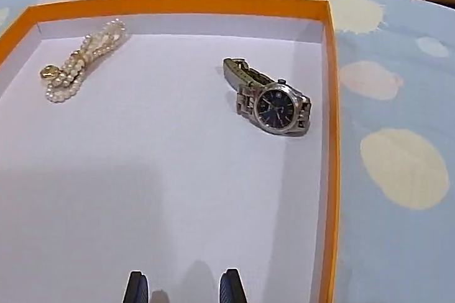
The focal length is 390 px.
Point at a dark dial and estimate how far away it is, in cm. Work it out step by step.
Location: (271, 99)
Edge pixels: (275, 89), (275, 130)
Apparent span = 130 - 89 = 41 px
Physical span: about 1.9 cm
Distance from the camera = focal length * physical span / apparent span = 390 * 1.9 / 41 = 18.1 cm
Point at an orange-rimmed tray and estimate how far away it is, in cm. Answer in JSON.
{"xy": [334, 171], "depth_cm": 14.4}
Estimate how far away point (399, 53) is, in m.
0.207
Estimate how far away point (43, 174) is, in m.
0.188
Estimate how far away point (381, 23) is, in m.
0.225
